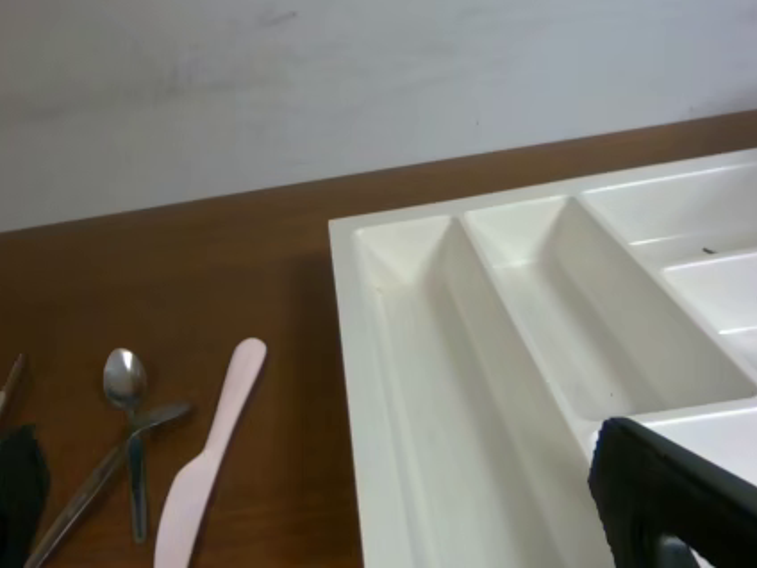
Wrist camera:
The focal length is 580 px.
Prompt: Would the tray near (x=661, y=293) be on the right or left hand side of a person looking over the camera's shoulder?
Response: right

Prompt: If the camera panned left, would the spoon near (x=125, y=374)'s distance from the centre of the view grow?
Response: no

